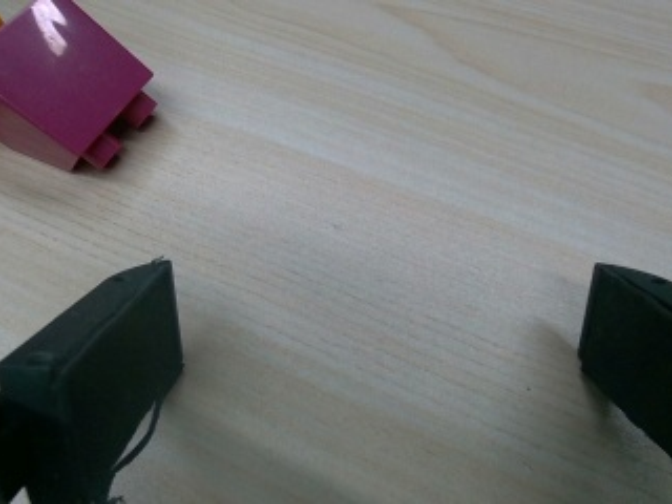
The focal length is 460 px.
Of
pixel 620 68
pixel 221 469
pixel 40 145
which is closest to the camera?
pixel 221 469

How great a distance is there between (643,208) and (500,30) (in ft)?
0.246

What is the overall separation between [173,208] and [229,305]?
3.2cm

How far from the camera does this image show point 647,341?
74mm

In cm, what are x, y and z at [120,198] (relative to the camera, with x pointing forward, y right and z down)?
(12.0, -5.7, -1.4)

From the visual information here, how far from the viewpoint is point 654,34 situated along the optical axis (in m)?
0.150

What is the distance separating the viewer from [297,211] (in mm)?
119

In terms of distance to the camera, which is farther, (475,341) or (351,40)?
(351,40)

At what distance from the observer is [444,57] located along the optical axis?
5.72 inches

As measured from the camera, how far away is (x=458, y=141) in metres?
0.130

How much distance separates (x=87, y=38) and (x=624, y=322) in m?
0.135

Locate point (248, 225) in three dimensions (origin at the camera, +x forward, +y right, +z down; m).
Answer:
(0.117, -0.022, -0.007)

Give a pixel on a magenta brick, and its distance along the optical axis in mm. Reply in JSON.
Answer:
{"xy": [53, 89], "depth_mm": 108}

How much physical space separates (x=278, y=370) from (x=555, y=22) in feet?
0.479

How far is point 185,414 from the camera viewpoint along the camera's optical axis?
0.313 ft

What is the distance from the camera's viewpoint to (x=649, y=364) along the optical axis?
0.242 ft

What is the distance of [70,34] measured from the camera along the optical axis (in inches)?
4.38

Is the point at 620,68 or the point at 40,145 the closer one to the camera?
the point at 40,145
